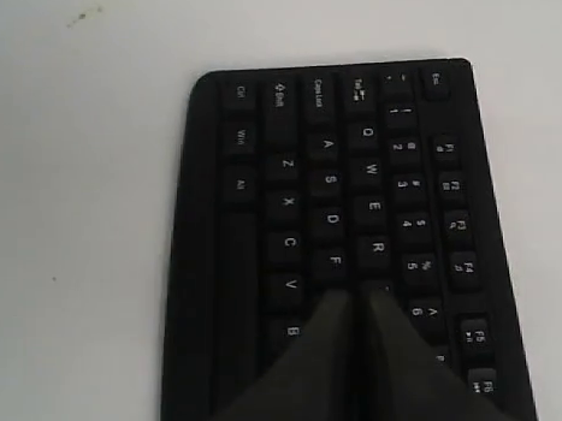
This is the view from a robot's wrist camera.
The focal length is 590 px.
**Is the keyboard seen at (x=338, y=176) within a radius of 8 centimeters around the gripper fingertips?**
Nope

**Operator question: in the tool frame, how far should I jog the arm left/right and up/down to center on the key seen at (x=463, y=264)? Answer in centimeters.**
It's 4.8 centimeters right and 4.0 centimeters down in the gripper's frame.

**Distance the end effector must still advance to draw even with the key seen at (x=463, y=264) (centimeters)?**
Roughly 12.2 centimeters ahead of the tips.

